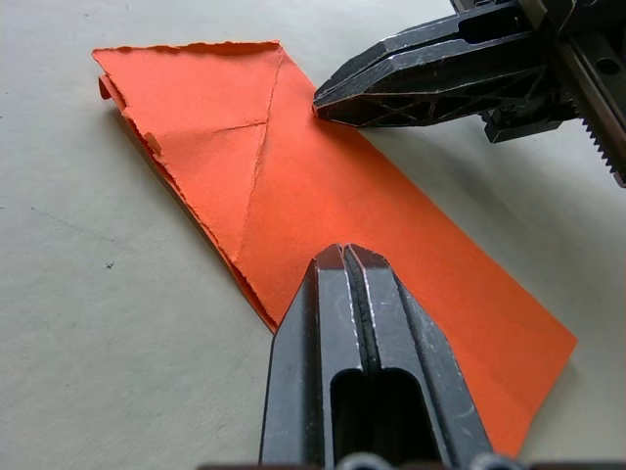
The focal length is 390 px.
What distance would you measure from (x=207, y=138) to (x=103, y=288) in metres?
0.049

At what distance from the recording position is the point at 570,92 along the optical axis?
0.115 m

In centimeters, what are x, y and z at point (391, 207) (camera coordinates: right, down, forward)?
(2.7, -0.9, 12.9)

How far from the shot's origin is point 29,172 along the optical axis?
94mm

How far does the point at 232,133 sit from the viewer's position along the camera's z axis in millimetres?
112

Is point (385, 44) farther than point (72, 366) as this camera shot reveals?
Yes

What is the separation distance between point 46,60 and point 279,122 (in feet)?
0.224

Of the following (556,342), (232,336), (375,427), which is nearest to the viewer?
(375,427)

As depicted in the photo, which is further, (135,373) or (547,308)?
(547,308)

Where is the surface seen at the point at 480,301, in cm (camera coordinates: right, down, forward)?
(5.2, 2.1, 11.9)

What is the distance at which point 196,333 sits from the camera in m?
0.091

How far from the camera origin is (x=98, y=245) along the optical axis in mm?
93

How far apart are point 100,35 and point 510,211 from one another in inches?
6.33

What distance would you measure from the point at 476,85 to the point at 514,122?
0.032m

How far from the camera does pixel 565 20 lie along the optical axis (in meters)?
0.111

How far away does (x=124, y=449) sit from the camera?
0.245 ft

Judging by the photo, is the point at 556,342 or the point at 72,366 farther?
the point at 556,342

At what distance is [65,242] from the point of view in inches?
3.55

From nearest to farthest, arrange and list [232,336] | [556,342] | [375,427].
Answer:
[375,427] < [232,336] < [556,342]

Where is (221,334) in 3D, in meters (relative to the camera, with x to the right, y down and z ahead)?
(-0.022, 0.024, 0.093)

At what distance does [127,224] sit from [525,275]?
132 mm

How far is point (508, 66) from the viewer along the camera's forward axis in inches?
4.74

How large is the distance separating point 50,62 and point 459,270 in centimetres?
13.7
